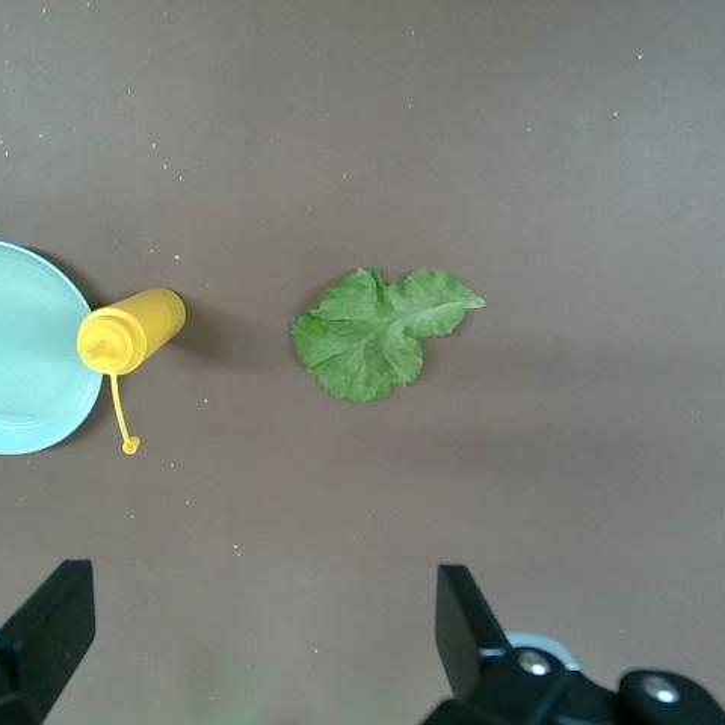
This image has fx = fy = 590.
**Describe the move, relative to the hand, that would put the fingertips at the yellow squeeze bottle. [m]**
Left by 0.111 m; up by 0.055 m; forward by 0.231 m

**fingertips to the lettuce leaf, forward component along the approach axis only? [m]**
Approx. 0.375 m

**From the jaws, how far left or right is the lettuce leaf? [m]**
Right by 0.061 m

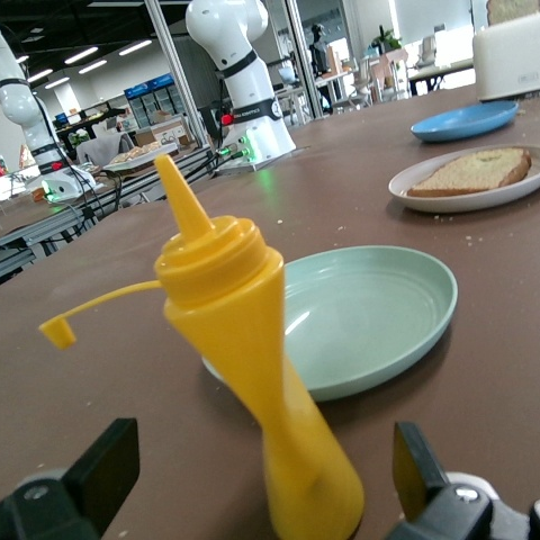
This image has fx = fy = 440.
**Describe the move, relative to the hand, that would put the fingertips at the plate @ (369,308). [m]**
Right by 0.069 m; up by 0.008 m; forward by 0.189 m

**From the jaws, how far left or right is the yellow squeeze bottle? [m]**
Left by 0.014 m

